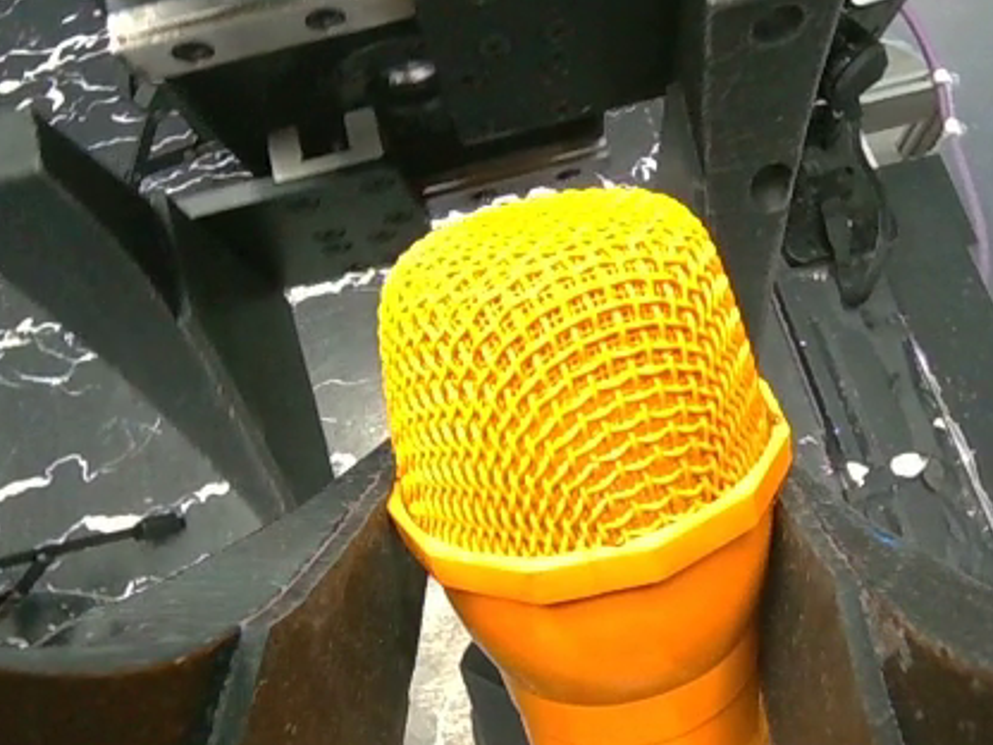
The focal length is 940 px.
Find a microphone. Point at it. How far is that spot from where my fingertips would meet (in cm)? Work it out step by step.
Where the fingertips would meet: pixel (586, 463), depth ≈ 14.9 cm
Microphone: pixel (593, 435), depth ≈ 10.2 cm
Ahead = object depth − fingertip depth = 10.2 − 14.9 = -4.7 cm
Right of the fingertips ≈ 0.1 cm
Down from the fingertips ≈ -0.9 cm
Distance = √(ahead² + right² + down²) = √((-4.7)² + 0.1² + (-0.9)²) = 4.8 cm
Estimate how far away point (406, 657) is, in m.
0.129
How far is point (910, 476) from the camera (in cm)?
51.6
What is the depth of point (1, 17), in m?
0.619
